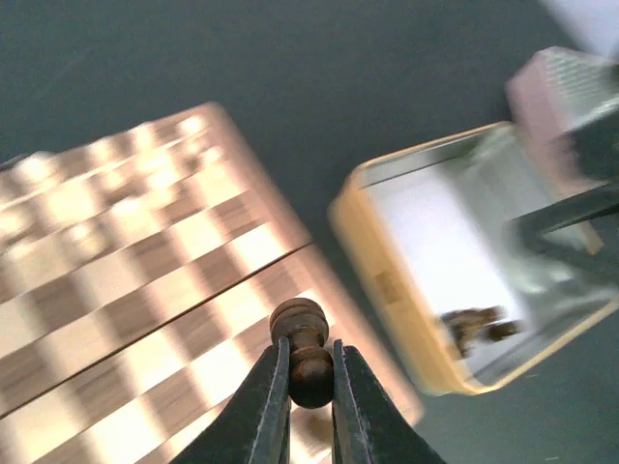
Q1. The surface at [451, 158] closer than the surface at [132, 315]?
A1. nope

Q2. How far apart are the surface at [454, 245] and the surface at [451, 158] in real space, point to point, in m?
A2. 0.094

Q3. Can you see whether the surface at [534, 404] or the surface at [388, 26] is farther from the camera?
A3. surface at [388, 26]

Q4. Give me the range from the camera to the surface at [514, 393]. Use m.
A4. 0.307

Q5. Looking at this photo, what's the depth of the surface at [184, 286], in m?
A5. 0.249

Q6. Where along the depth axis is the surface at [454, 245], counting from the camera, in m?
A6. 0.347

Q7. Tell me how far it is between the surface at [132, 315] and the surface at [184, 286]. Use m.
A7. 0.035

